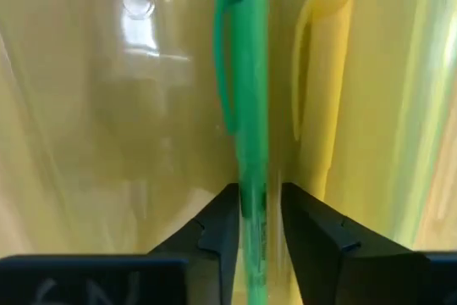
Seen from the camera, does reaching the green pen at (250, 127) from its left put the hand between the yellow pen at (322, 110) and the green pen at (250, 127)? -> No.
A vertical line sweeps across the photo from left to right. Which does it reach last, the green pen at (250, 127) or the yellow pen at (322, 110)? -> The yellow pen.
